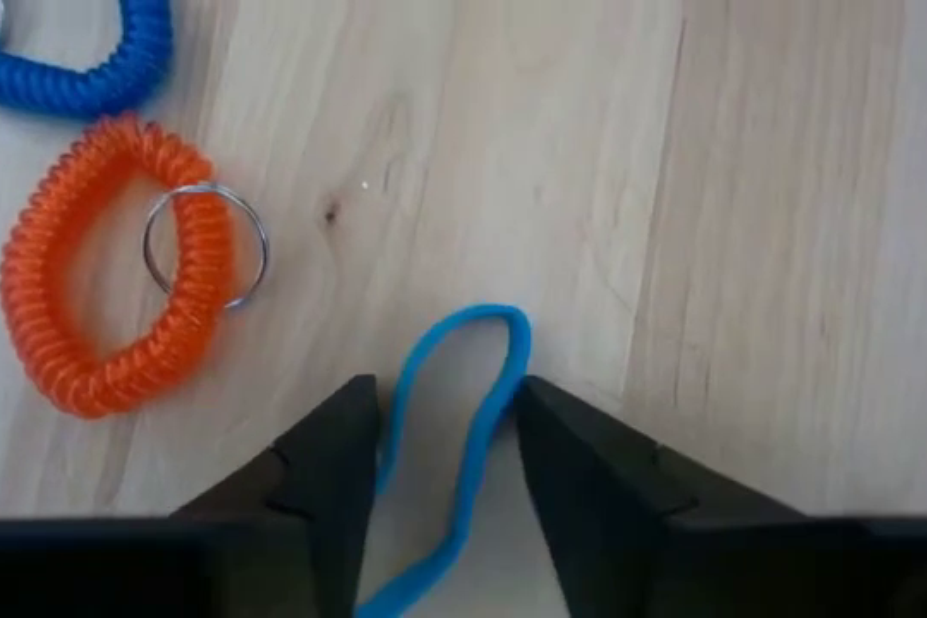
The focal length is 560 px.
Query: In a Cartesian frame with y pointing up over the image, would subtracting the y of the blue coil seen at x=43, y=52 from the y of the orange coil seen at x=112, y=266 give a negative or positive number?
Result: Negative.
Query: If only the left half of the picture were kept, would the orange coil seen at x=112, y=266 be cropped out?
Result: No.
